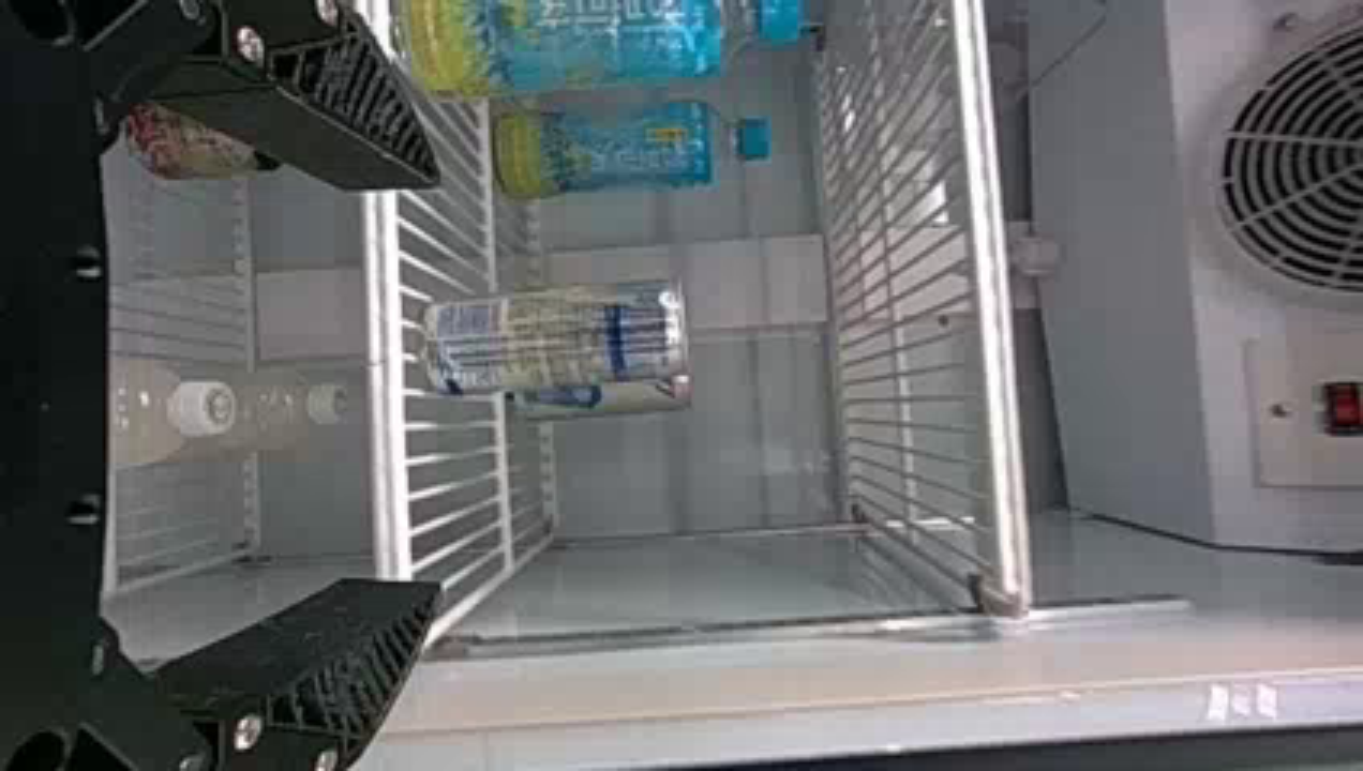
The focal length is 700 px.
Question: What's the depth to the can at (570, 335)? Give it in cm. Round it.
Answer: 35 centimetres.

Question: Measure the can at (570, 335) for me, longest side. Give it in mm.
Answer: Around 132 millimetres, longest side.

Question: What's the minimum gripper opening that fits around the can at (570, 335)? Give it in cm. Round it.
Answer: Maybe 5 centimetres.

